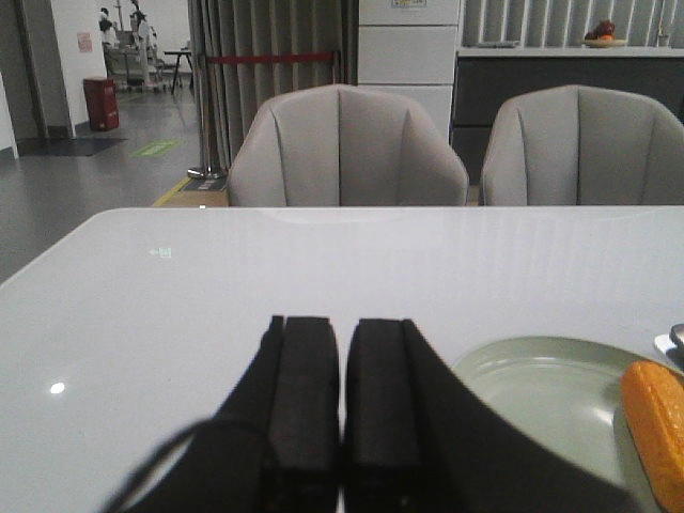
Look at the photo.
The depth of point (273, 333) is 0.105 m.
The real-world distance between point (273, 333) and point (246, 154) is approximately 0.948 m.
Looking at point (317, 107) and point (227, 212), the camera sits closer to point (227, 212).
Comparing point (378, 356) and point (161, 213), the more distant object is point (161, 213).
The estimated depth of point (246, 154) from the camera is 1.022 m.
